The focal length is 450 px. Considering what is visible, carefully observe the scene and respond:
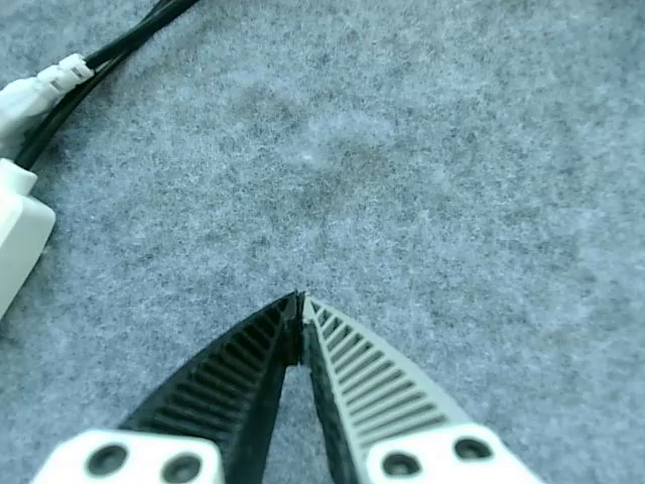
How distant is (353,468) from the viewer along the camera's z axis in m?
0.08

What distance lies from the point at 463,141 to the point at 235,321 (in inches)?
3.53

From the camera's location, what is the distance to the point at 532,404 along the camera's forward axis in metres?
0.13

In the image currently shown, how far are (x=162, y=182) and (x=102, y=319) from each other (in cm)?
4.8

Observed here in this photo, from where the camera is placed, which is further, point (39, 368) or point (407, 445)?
point (39, 368)

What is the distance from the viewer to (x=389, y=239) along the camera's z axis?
13.9 centimetres

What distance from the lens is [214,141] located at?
0.488 feet

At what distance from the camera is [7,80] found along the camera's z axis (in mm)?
152

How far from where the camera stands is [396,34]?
0.14 metres

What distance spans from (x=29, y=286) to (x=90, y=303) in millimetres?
22

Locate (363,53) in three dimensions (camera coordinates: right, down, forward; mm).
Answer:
(13, -60, 146)

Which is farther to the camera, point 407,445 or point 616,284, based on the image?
point 616,284

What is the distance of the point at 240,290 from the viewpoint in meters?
0.14

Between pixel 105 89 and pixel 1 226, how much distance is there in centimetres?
5.6

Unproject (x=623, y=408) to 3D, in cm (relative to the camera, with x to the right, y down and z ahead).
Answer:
(8.5, 4.7, 12.9)

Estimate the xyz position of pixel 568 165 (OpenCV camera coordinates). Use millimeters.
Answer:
(73, -23, 136)

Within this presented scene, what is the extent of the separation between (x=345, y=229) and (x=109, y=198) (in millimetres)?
78

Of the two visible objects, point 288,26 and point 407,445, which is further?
point 288,26

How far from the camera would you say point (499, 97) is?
0.458 ft

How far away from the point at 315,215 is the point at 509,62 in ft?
0.24

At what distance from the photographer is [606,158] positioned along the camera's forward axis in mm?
133
